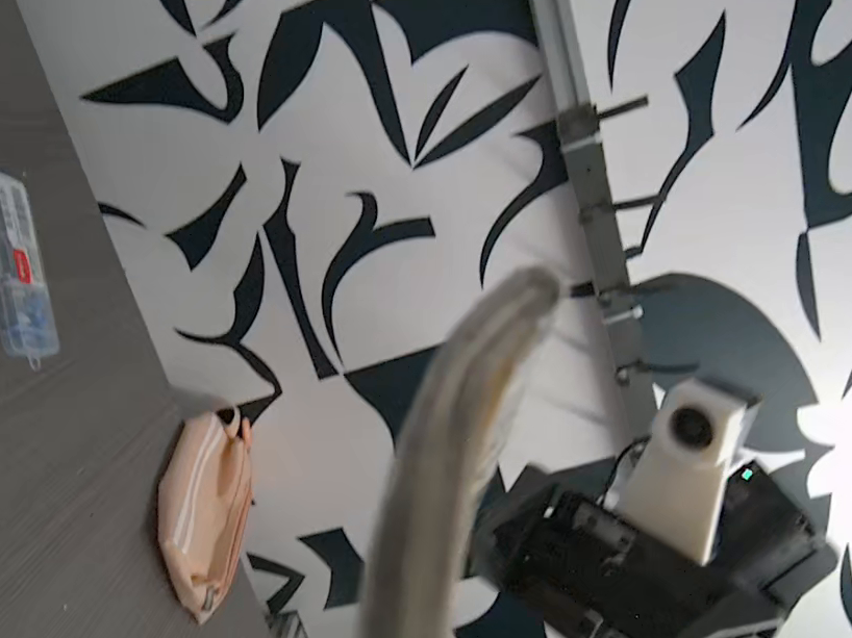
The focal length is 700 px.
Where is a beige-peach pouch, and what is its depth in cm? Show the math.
Pixel: (203, 512)
Opposite edges: (199, 622), (208, 412)
Span in the image = sqrt((208 - 199)^2 + (622 - 412)^2) = 210 px
Actual span ≈ 20.1 cm
Depth = focal length * actual span / span in the image = 700 * 20.1 / 210 = 67.0 cm
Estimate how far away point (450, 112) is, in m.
0.66
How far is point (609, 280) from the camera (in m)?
0.66
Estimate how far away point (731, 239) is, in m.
0.66
